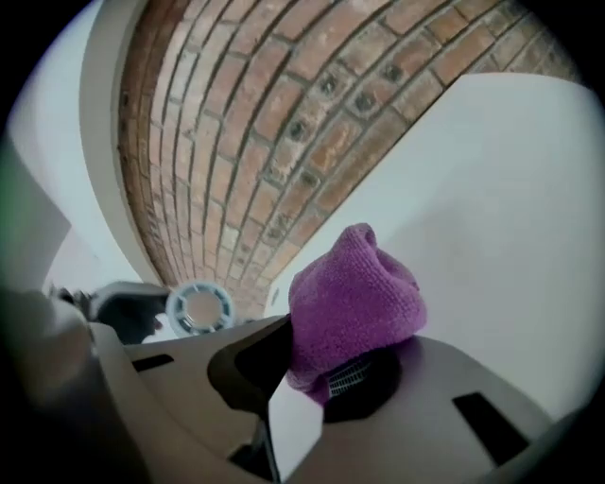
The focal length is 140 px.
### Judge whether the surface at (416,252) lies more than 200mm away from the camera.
No

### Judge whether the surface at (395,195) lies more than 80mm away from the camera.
Yes

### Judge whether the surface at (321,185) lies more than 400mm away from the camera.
No

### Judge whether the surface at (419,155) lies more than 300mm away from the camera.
No

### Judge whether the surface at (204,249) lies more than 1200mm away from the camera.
No

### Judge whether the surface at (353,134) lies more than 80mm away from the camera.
Yes

